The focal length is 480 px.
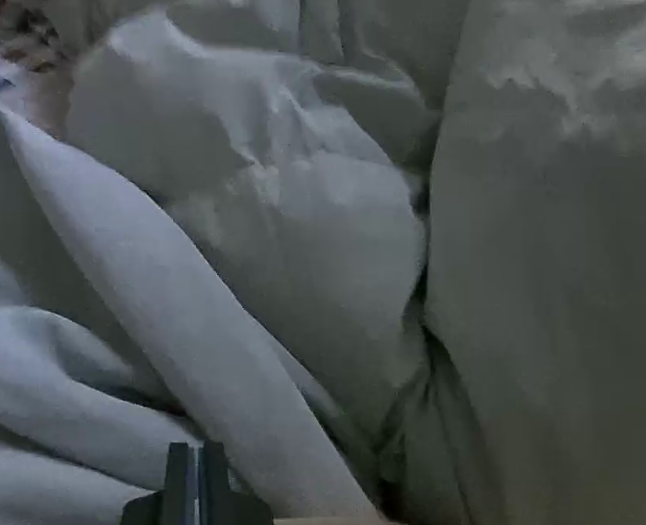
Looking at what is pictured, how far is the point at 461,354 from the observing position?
0.176 metres

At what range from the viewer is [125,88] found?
234 mm

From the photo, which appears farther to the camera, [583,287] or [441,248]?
[441,248]

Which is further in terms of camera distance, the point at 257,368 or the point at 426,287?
the point at 426,287

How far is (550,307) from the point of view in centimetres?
15.5

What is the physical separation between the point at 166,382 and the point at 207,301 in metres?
0.038

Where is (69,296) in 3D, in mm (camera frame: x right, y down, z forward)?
(-108, 13, 185)

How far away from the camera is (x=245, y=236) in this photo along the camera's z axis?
0.204m

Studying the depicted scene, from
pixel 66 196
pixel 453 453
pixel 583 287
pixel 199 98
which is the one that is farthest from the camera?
pixel 199 98

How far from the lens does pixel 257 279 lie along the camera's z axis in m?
0.198

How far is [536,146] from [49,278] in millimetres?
208

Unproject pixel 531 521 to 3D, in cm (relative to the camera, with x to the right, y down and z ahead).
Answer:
(8.6, 9.1, 15.3)

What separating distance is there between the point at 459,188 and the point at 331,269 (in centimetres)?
6.5

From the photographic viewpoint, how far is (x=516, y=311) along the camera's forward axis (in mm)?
164

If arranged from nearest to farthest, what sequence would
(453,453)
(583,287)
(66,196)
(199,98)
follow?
(583,287)
(453,453)
(66,196)
(199,98)

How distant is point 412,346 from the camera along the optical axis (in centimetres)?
19.3

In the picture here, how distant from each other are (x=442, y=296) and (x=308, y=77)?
0.441ft

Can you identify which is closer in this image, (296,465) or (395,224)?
(296,465)

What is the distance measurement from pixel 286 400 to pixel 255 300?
44 millimetres

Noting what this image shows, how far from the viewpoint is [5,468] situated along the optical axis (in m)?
0.118

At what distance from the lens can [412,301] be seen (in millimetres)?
202

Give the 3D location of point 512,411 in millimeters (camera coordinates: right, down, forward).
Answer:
(71, 49, 159)

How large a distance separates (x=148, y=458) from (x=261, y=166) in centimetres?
13.5
